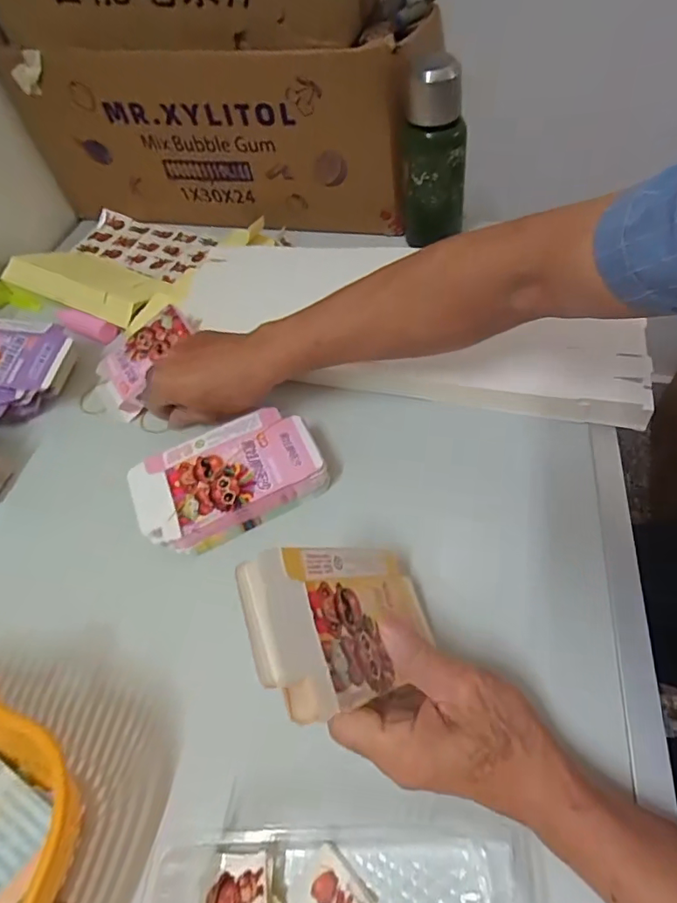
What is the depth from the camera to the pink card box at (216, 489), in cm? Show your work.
Edges: (137, 524), (316, 441)
Real size parallel to the image plane ≈ 16.8 cm
Size in the image = sqrt((316 - 137)^2 + (524 - 441)^2) = 197 px
Focal length ≈ 500 px
Distance = focal length * real size / size in the image = 500 * 16.8 / 197 = 42.6 cm
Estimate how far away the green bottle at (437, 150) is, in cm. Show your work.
Edges: (434, 54), (434, 243)
Real size parallel to the image plane ≈ 22.8 cm
Size in the image = 243 - 54 = 189 px
Distance = focal length * real size / size in the image = 500 * 22.8 / 189 = 60.3 cm
